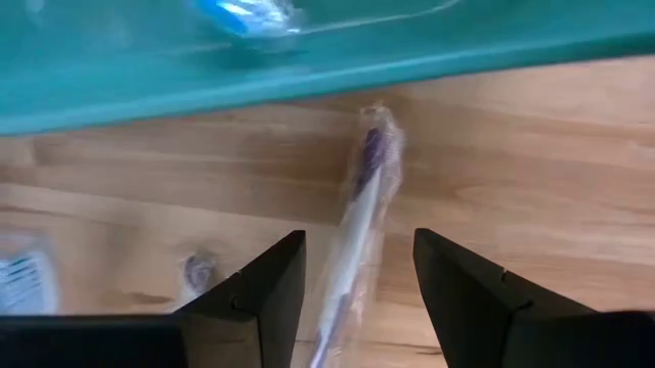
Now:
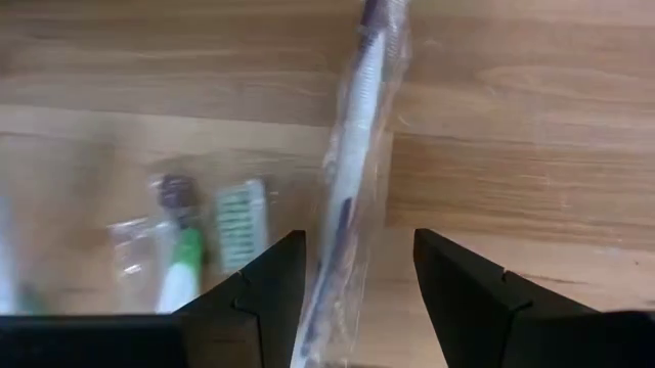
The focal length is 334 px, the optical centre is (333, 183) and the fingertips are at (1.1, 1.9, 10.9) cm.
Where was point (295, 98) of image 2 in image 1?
[300, 201]
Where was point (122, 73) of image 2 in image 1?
[149, 170]
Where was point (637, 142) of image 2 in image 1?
[579, 249]
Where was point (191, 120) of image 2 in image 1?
[212, 213]
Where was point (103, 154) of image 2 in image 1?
[132, 234]
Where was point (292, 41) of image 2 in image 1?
[298, 155]
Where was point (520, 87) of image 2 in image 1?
[490, 203]
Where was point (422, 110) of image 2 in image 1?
[408, 216]
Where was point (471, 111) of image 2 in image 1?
[449, 219]
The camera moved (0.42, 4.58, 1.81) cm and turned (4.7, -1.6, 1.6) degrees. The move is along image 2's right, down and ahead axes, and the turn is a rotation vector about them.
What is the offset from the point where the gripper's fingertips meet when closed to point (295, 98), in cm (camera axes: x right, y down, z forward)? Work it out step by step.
Same point in image 1: (300, 201)
Lens distortion: small
With the camera's turn undone = (300, 201) rotated by (-4.7, 1.6, -1.6) degrees = (310, 229)
Parallax in y = 229 − 98 = 131 px
Pixels from centre = 229 − 183 = 46 px
Depth = (focal length × move down − pixels from centre × move ahead) / parallax = (334 × 4.58 − 46 × 1.81) / 131 = (1529.72 − 83.26) / 131 = 1446.46 / 131 = 11.0 cm
Right of the camera = (x − centre x) × depth / focal length = (295 − 333) × 11.0 / 334 = -1.3 cm
Down from the camera = (y − centre y) × depth / focal length = (98 − 183) × 11.0 / 334 = -2.8 cm
Offset = (right, down, depth) − fingertips = (-1.3, -2.8, 11.0) − (1.1, 1.9, 10.9) = (-2.4, -4.7, 0.1) cm
Is that point where the fingertips would close? no
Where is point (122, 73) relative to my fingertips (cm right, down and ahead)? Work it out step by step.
Same point in image 1: (149, 170)
Lens distortion: small
With the camera's turn undone = (149, 170) rotated by (-4.7, 1.6, -1.6) degrees = (161, 202)
Parallax in y = 202 − 73 = 129 px
Pixels from centre = 202 − 183 = 19 px
Depth = (focal length × move down − pixels from centre × move ahead) / parallax = (334 × 4.58 − 19 × 1.81) / 129 = (1529.72 − 34.39) / 129 = 1495.33 / 129 = 11.6 cm
Right of the camera = (x − centre x) × depth / focal length = (122 − 333) × 11.6 / 334 = -7.3 cm
Down from the camera = (y − centre y) × depth / focal length = (73 − 183) × 11.6 / 334 = -3.8 cm
Offset = (right, down, depth) − fingertips = (-7.3, -3.8, 11.6) − (1.1, 1.9, 10.9) = (-8.4, -5.7, 0.7) cm
Is that point where the fingertips would close? no
